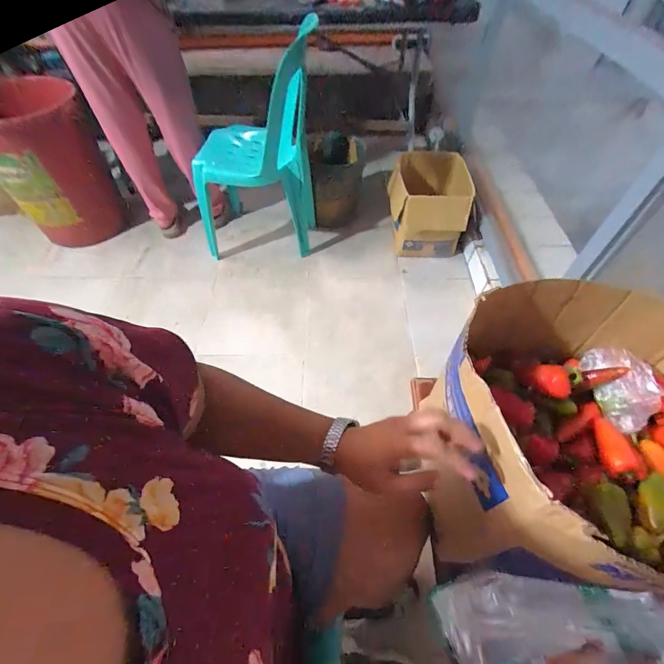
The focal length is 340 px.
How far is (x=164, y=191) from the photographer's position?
161.3cm

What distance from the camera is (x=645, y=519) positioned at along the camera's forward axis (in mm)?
417

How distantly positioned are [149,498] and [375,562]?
0.425 m

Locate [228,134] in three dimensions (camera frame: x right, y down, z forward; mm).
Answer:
(-403, -764, 1342)

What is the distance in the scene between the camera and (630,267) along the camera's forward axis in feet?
2.640

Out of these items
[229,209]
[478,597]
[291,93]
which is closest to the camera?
[478,597]

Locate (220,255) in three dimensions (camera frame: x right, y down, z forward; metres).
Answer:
(-0.518, -0.353, 1.589)

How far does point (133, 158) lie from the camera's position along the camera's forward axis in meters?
1.474

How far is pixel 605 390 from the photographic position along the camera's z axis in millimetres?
504

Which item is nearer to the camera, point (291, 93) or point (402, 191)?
point (291, 93)

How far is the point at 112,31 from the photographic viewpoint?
109.0 centimetres

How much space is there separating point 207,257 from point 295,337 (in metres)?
0.552

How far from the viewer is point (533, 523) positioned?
31.0 centimetres

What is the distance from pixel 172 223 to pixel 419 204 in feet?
3.552

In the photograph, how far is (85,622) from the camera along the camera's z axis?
0.510ft

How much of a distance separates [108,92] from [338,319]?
1.218 m

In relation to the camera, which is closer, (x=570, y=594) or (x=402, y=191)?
(x=570, y=594)

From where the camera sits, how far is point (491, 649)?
44.3 cm

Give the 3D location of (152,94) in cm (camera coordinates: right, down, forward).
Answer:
(-66.9, -88.4, 129.6)

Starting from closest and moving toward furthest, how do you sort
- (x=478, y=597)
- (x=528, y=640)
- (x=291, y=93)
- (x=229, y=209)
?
(x=528, y=640), (x=478, y=597), (x=291, y=93), (x=229, y=209)

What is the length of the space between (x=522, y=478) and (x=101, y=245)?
1.824 meters

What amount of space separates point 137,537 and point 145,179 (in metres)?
1.743
